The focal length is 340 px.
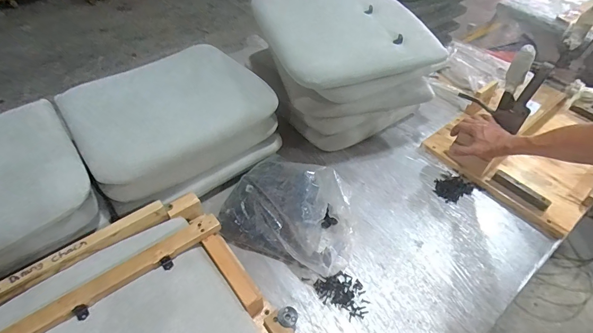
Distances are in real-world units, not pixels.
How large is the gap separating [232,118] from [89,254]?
394mm

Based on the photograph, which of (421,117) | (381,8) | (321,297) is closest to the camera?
(321,297)

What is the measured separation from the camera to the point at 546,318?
138.7 centimetres

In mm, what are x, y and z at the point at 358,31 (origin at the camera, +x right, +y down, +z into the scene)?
(149, -325, 820)

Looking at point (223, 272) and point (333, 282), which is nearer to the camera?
point (223, 272)

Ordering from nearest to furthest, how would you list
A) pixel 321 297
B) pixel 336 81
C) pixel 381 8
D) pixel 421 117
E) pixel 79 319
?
pixel 79 319, pixel 321 297, pixel 336 81, pixel 381 8, pixel 421 117

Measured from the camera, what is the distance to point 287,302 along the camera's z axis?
2.217 feet

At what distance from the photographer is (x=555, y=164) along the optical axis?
0.90 m

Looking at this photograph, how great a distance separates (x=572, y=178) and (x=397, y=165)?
1.445 feet

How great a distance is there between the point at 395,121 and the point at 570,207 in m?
0.47

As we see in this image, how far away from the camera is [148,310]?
58.2 cm

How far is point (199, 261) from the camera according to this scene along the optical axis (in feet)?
2.11

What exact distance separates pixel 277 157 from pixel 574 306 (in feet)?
4.66

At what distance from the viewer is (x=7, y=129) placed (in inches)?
28.18

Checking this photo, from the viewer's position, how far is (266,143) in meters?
0.88

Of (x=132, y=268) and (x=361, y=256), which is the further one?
(x=361, y=256)

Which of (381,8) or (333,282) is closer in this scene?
(333,282)

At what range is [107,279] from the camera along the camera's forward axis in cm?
60.6

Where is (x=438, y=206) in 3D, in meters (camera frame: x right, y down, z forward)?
(0.346, 0.096, 0.834)

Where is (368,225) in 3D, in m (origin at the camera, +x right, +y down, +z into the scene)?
(0.167, 0.136, 0.794)

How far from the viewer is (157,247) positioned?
649 mm

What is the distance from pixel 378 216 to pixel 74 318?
2.054 ft

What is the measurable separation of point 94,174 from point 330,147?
0.56 m
